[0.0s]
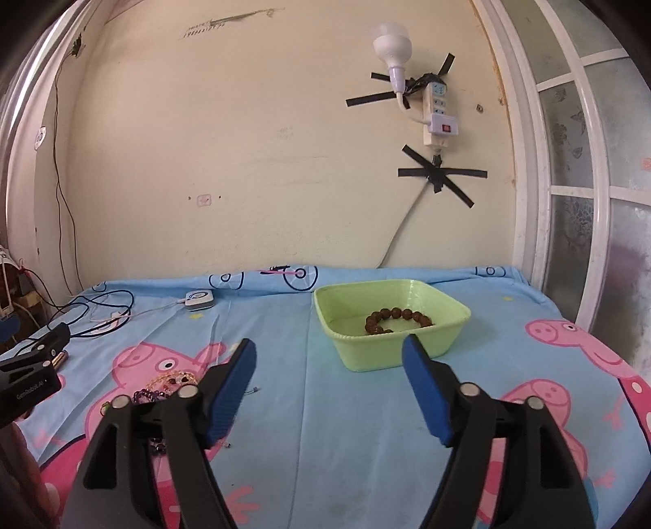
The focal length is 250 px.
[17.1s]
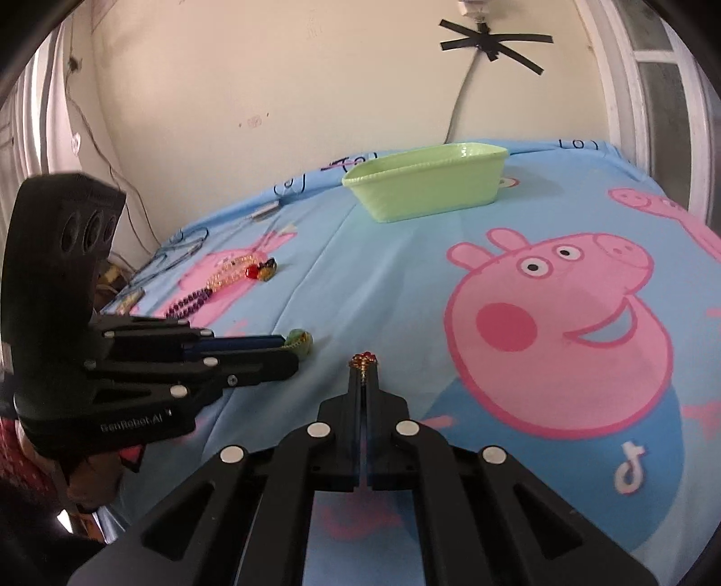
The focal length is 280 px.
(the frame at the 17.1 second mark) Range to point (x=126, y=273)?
About 64.4 cm
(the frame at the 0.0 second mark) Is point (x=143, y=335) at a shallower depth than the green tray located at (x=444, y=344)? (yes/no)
No
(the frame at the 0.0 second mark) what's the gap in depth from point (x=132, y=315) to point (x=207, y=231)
About 11.0 cm
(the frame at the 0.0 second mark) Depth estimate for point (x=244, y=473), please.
About 13.4 cm
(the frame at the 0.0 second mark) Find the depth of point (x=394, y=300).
About 38.4 cm
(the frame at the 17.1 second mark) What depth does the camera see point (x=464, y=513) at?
About 4.5 cm
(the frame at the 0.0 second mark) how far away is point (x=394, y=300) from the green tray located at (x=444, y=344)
About 14.0 cm
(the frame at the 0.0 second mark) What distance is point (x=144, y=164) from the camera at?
About 43.9 cm
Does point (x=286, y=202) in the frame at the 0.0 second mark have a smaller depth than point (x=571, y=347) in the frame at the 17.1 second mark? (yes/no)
No
